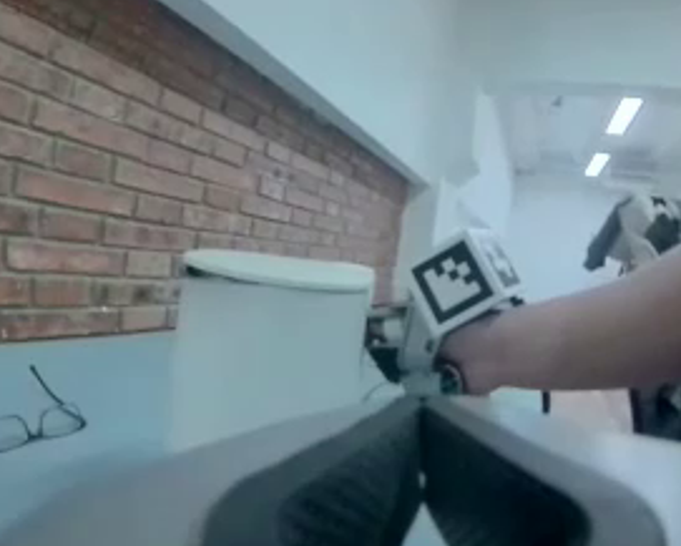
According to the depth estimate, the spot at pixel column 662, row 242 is sixty-six centimetres from the camera.
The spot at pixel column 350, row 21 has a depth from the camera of one hundred four centimetres.
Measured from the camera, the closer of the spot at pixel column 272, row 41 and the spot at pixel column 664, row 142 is the spot at pixel column 272, row 41.
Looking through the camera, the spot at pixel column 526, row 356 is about twenty-seven centimetres away.
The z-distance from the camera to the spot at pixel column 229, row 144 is ninety-three centimetres.
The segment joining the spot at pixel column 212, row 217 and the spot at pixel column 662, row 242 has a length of one hundred seven centimetres.
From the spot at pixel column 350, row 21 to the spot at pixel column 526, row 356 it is one hundred sixteen centimetres.
